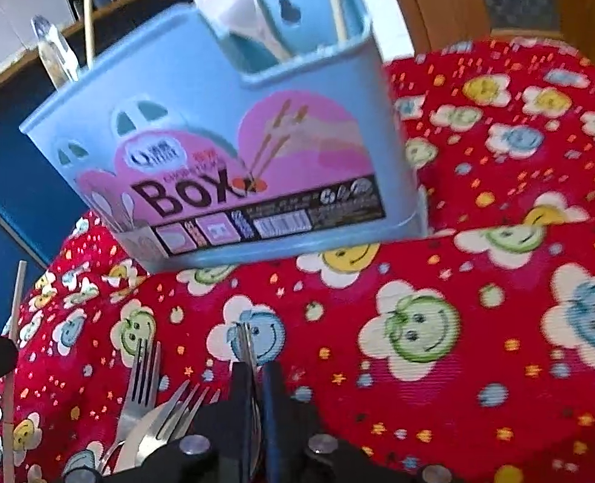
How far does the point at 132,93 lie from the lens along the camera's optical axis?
0.13m

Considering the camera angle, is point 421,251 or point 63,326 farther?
point 63,326

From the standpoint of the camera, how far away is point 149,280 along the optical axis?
21.5 centimetres

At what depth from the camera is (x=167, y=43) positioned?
11.5 centimetres

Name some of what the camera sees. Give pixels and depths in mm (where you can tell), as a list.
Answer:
- metal fork (247,343)
- box (228,149): 147 mm

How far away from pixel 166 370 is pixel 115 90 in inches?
5.28

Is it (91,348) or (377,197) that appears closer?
(377,197)

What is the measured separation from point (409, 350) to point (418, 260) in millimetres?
39

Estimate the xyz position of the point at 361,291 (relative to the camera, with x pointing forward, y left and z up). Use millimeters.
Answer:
(154, -27, -20)

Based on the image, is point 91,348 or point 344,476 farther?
point 91,348

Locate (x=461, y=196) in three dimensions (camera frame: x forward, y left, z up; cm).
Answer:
(19.2, -9.1, 2.6)

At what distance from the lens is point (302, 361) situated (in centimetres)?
14.7

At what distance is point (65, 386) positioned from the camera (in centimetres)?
19.3

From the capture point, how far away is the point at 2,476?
148 mm

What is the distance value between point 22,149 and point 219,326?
0.58 meters

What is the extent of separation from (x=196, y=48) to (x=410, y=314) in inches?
4.96

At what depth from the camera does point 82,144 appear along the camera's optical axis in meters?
0.16

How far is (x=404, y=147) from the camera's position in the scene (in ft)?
0.50
